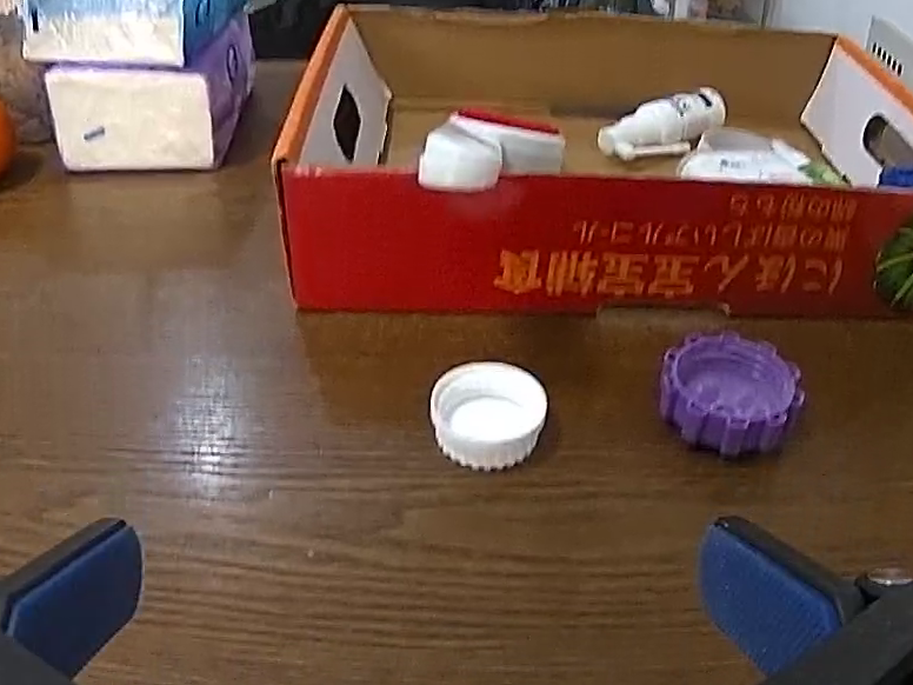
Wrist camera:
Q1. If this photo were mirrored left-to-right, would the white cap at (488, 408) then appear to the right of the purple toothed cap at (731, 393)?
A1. yes

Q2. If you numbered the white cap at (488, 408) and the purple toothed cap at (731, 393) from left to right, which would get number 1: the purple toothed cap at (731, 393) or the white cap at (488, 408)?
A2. the white cap

